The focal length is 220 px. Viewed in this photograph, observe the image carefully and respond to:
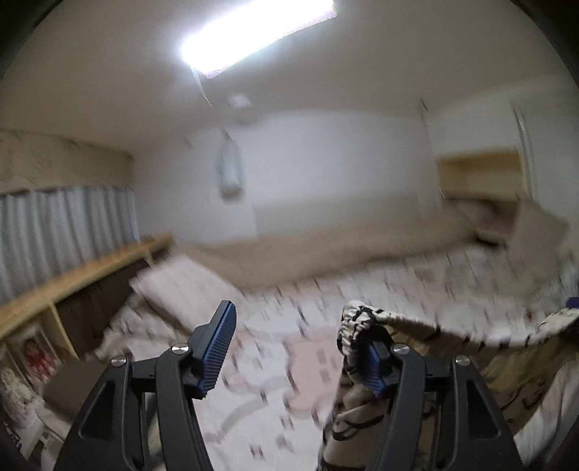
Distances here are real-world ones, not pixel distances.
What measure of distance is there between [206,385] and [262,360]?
607mm

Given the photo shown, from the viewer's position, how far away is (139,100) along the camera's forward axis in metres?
0.64

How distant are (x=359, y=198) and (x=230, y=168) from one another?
83.4 centimetres

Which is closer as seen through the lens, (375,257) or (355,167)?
(375,257)

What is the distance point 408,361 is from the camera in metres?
0.07

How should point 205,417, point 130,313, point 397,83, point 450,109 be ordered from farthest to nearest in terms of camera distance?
point 450,109, point 397,83, point 130,313, point 205,417

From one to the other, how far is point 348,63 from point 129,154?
4.797 ft

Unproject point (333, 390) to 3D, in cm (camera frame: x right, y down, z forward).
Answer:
(11.1, 34.1, 44.4)

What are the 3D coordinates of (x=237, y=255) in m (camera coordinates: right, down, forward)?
(-0.276, 0.048, 1.214)

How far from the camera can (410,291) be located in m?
0.83

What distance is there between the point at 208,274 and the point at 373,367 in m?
0.93

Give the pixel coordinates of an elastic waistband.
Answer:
(427, 328)

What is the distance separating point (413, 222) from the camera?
1.29 meters

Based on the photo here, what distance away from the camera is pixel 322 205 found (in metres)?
1.37

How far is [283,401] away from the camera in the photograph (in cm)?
43.1

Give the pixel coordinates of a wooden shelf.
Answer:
(72, 275)

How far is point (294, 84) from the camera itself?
2.809ft

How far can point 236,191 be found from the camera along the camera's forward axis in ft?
4.34

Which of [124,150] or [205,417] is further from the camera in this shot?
[124,150]
